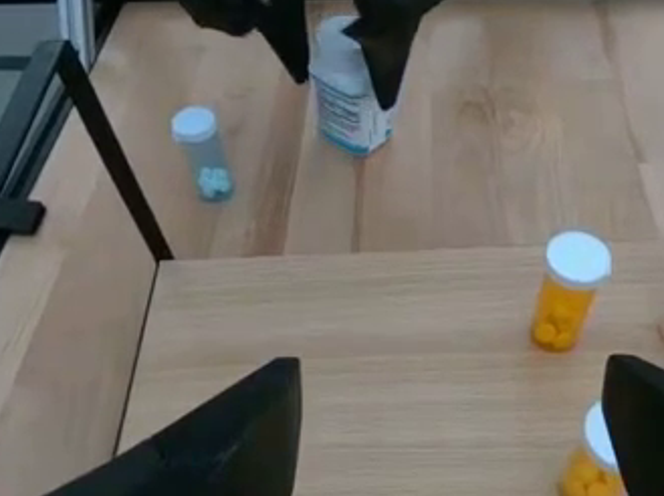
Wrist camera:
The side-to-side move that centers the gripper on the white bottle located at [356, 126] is 34 mm to the left.
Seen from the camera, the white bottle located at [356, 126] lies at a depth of 444 mm.
